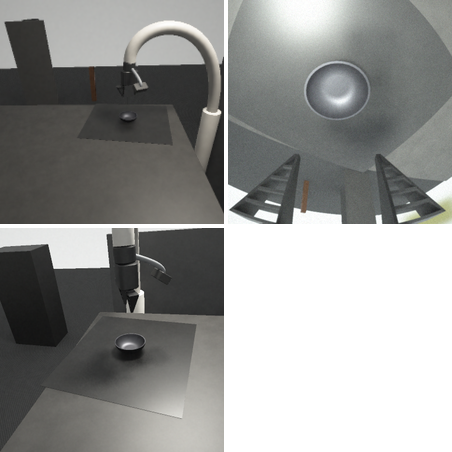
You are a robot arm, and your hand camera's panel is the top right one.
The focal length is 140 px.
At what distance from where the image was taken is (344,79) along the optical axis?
0.213 m

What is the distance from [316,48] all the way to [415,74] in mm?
172

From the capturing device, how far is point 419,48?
0.186m

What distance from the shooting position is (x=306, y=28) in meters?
0.168

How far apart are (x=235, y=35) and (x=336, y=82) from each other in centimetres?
19.3

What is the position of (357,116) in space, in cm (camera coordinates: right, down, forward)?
(3.3, 0.8, 26.2)

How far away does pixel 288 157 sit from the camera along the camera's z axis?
5.870 feet

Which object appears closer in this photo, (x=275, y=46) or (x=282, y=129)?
(x=275, y=46)

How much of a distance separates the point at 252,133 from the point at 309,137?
65.04 inches

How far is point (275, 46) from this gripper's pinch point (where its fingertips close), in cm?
18.2

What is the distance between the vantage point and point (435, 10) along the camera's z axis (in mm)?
144

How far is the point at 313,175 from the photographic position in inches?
82.75

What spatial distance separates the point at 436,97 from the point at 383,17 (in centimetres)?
19.6

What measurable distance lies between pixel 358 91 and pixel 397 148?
0.209m

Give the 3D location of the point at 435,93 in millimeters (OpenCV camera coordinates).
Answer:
(199, -38, 237)

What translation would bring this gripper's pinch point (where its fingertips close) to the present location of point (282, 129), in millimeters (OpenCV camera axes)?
(-121, 1, 169)

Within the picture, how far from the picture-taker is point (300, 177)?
2.147 m

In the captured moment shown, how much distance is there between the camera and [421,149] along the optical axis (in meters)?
0.345

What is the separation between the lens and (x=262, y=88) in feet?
0.714

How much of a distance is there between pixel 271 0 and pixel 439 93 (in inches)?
13.57

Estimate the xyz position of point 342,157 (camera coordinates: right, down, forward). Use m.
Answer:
(0.007, 0.113, 0.334)
